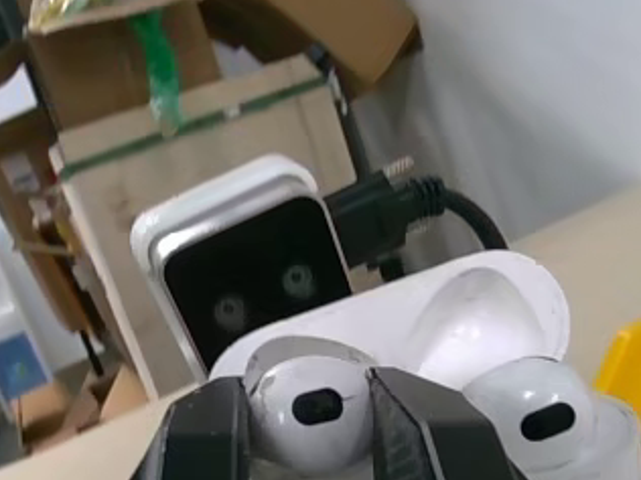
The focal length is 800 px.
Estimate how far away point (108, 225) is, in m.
1.09
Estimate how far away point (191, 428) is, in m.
0.08
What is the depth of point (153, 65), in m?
1.05
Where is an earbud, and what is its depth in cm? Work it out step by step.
Position in the image: (540, 408)
Opposite edges: (506, 363), (575, 459)
Apparent size = sqrt((575 - 506)^2 + (459 - 363)^2) = 118 px
Real size ≈ 1.6 cm
Distance from the camera = focal length * real size / apparent size = 800 * 1.6 / 118 = 10.8 cm
